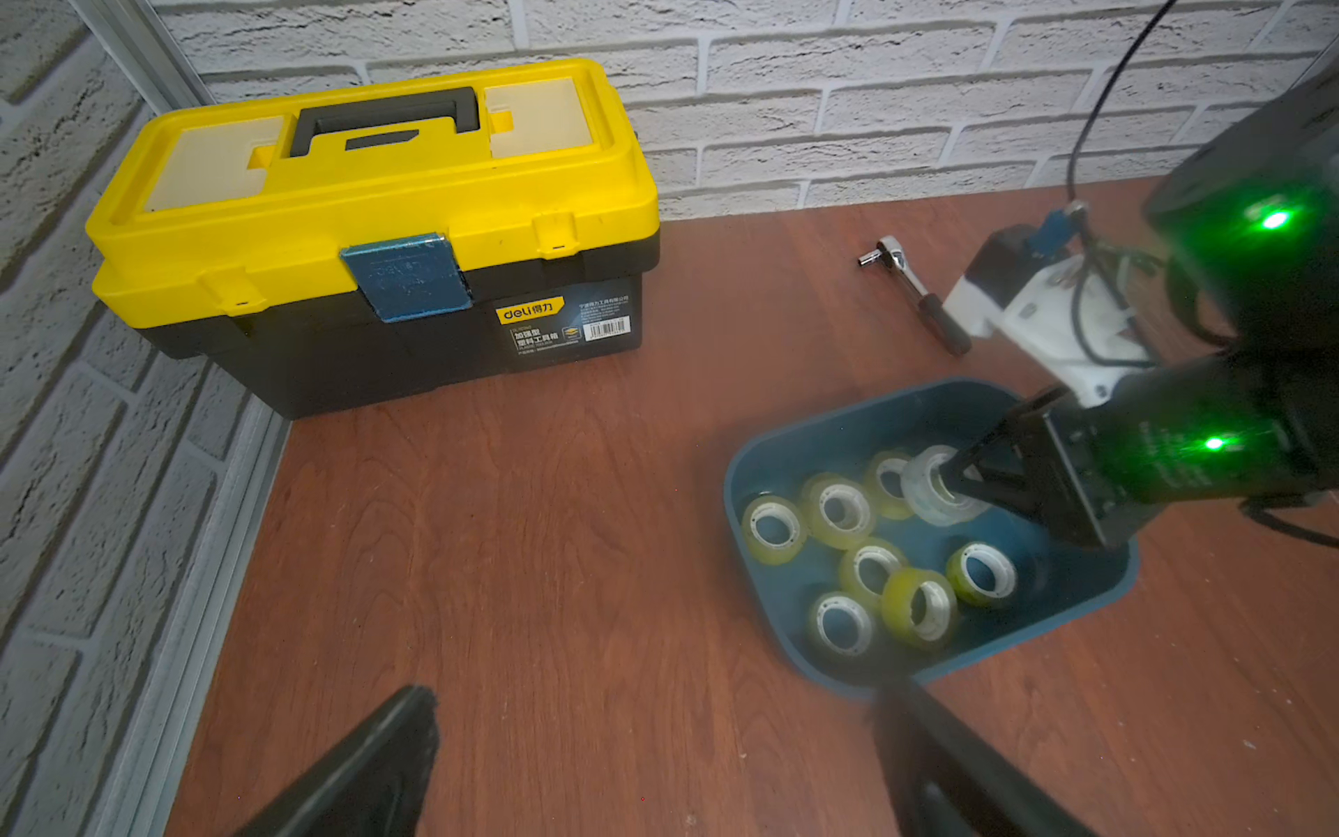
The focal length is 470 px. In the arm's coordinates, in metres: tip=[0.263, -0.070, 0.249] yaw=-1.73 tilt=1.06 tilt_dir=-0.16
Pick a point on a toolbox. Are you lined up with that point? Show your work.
Toolbox: at (376, 189)
Spot straight below the gripper: (660, 742)
Gap right in the image ≈ -0.178 m
Gap up in the image ≈ 0.270 m
Image right, in the arm's axes = (cos(yaw), sin(yaw)) = (cos(-1.73), sin(-1.73)) = (-0.159, -0.987)
Image up, in the arm's axes = (-sin(yaw), cos(yaw)) = (0.987, -0.159)
Move = gap right × image right + gap up × image up = -0.178 × (-0.159, -0.987) + 0.270 × (0.987, -0.159) = (0.295, 0.133) m
New position = tip + move = (0.263, -0.070) + (0.295, 0.133) = (0.558, 0.063) m
Length of the move = √(0.295² + 0.133²) = 0.324 m
Lined up (within 0.02 m)? 0.324 ≥ 0.02, so no
